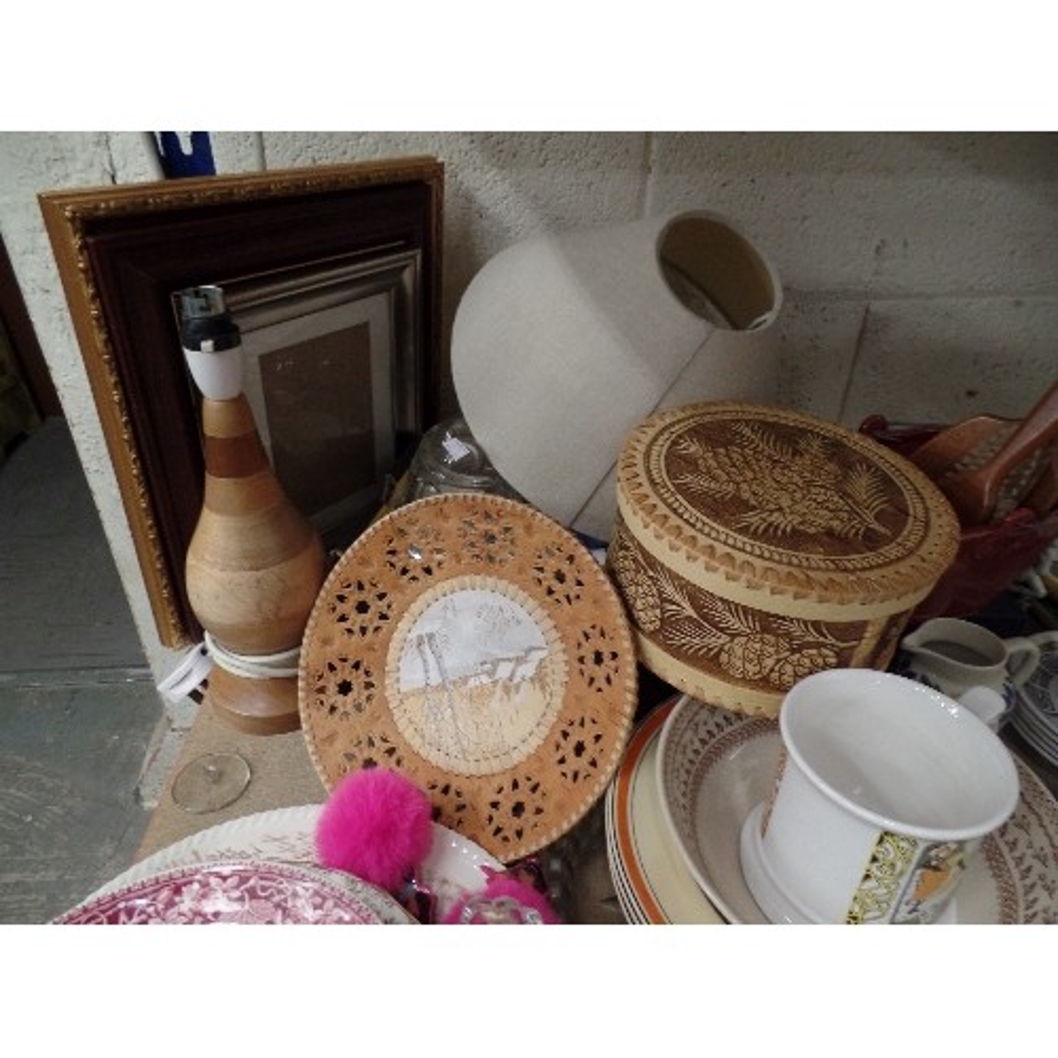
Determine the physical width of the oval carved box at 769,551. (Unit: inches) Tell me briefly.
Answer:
Close to 9.0 inches.
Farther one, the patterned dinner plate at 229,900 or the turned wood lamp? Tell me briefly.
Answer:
It's the turned wood lamp.
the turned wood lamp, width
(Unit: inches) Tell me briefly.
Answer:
Around 3.5 inches, I'd say.
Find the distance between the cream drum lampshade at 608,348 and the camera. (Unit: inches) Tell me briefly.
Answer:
27.7 inches, roughly.
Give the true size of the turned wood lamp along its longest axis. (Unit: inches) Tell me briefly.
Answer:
Somewhere around 12.4 inches.
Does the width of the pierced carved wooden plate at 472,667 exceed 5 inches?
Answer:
yes
